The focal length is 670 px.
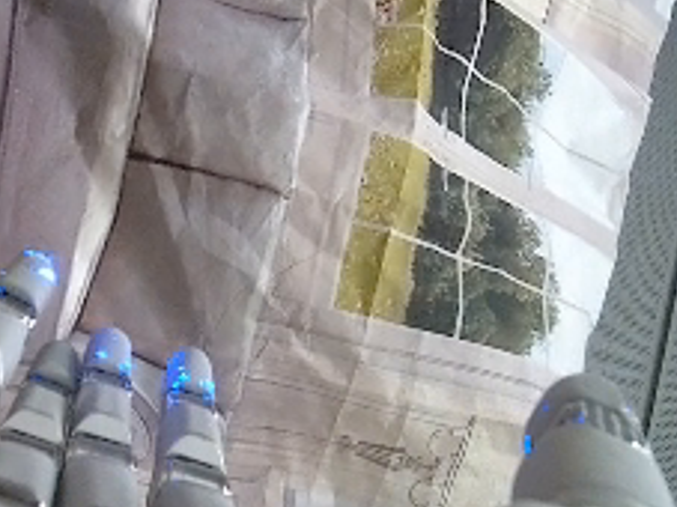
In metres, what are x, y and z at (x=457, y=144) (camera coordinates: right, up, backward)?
(0.106, 0.093, -0.727)

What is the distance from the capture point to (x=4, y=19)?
1.785 ft

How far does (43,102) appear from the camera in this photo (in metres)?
0.553

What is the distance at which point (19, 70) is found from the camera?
541 millimetres

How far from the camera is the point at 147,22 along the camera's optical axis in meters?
0.592

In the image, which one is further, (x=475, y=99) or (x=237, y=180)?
(x=475, y=99)

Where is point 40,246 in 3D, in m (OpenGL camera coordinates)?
(-0.246, 0.009, -0.519)

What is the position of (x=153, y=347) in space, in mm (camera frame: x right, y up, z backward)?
(-168, -77, -581)

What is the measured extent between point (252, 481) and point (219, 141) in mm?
292

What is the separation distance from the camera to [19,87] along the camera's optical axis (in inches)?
21.11

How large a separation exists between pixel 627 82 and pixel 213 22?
54.6cm

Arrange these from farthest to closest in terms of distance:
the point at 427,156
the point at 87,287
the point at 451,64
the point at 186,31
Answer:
1. the point at 451,64
2. the point at 427,156
3. the point at 186,31
4. the point at 87,287

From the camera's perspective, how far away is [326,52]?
26.84 inches

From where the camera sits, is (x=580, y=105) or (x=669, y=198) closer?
(x=580, y=105)

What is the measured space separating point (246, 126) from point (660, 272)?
1234 mm

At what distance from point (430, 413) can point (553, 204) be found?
0.943 ft

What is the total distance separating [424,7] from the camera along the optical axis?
724 mm

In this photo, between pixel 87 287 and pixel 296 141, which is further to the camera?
pixel 296 141

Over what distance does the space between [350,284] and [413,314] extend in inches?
2.60

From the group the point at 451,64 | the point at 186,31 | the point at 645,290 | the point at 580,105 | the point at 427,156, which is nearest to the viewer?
the point at 186,31

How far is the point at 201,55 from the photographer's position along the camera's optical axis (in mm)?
608

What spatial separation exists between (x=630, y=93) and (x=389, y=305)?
47.7 centimetres

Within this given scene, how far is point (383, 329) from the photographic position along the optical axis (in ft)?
2.090
